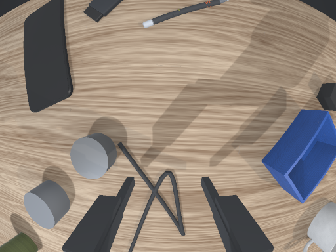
Let me know the depth of the cylinder @ (93, 155).

Approximately 15.1 centimetres.

How far off is the phone @ (46, 57) from whoever took this picture?

Approximately 15.9 centimetres.

Is the separation between the plug @ (100, 8) and the camera under 9.1 centimetres?

No.

How far is the cube @ (327, 96) from me, looking through this camera?

Approximately 14.6 centimetres.

